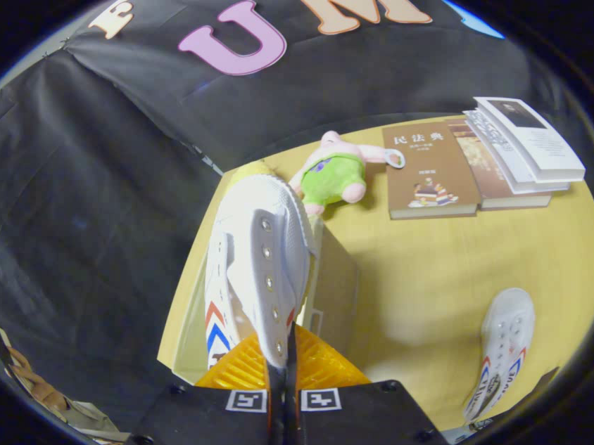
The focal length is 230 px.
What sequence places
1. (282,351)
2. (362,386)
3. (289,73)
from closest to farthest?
(362,386) → (282,351) → (289,73)

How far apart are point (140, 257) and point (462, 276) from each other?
87.2 centimetres

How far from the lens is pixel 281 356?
0.094 metres

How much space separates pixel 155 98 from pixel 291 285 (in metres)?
0.922

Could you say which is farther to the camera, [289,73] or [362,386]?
[289,73]

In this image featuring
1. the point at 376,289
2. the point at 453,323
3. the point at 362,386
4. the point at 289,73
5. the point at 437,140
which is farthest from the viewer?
the point at 289,73

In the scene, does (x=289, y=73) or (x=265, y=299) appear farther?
(x=289, y=73)

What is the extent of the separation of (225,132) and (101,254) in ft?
2.157

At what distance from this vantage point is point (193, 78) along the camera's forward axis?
0.573 metres

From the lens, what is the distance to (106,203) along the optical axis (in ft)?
1.849

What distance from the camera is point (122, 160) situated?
2.008ft

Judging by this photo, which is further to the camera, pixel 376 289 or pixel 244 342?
pixel 376 289

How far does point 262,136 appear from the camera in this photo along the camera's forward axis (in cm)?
78.2

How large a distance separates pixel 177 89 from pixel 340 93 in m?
0.557

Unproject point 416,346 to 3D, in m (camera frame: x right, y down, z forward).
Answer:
(0.180, 0.202, 0.258)

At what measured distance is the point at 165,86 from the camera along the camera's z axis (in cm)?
58.8

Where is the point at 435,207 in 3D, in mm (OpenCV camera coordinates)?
(229, -32, 335)

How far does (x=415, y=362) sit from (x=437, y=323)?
0.074 meters

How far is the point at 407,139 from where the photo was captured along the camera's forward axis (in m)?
0.446

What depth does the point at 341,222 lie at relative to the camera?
455 millimetres

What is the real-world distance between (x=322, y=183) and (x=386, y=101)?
0.453m

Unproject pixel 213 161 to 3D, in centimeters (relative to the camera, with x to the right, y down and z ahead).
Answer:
(-35.0, -30.5, 91.1)

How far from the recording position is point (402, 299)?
314 millimetres
